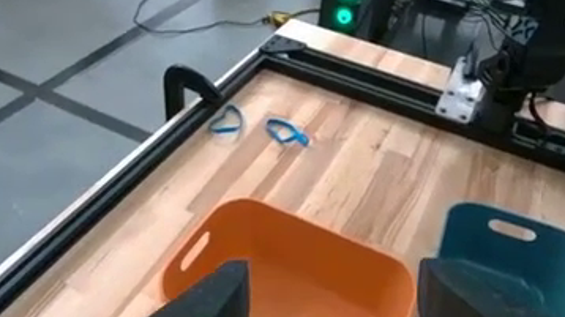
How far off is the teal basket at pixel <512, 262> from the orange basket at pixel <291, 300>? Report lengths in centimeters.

Close to 25.3 cm.

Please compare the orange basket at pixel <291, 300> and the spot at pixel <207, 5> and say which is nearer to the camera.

The orange basket at pixel <291, 300> sits closer.

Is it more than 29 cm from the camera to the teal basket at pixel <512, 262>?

Yes.

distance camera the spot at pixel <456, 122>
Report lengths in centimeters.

Somewhere near 76.1 cm.

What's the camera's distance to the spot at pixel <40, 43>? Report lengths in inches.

Depth: 106.0 in.

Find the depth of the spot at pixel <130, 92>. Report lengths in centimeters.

About 241.2 cm from the camera.

